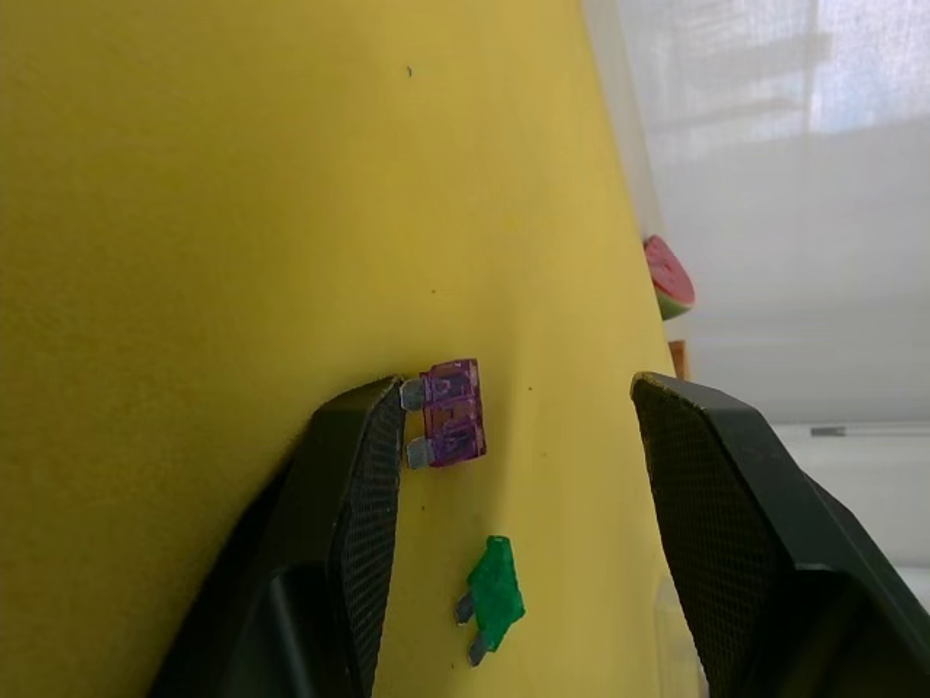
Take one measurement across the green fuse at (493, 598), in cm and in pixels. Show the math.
Real size ≈ 1.3 cm
Endpoints: (457, 606), (521, 592)
Apparent size = √((521 − 457)² + (606 − 592)²) = 66 px
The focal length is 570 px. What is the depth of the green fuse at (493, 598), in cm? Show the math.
Distance = focal length × real size ÷ apparent size = 570 × 1.3 ÷ 66 = 11.2 cm
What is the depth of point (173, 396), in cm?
6.5
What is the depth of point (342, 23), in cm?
10.0
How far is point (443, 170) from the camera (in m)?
0.127
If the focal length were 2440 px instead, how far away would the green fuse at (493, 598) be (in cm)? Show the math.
Distance = focal length × real size ÷ apparent size = 2440 × 1.3 ÷ 66 = 48.1 cm
